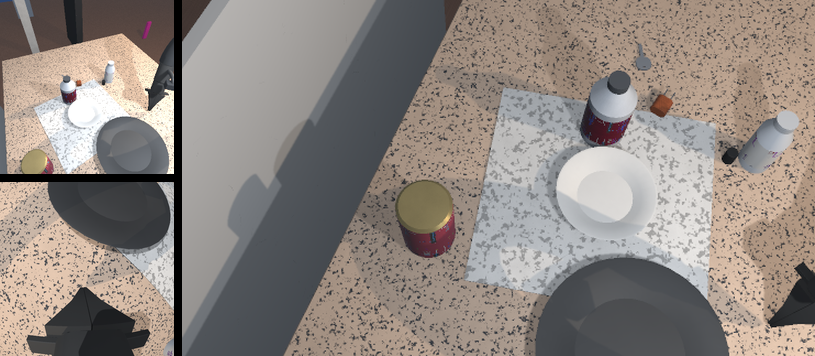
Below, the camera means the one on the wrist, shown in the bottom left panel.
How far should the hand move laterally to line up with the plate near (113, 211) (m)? right 0.056
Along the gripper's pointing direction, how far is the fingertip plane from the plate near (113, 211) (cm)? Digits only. 5.4
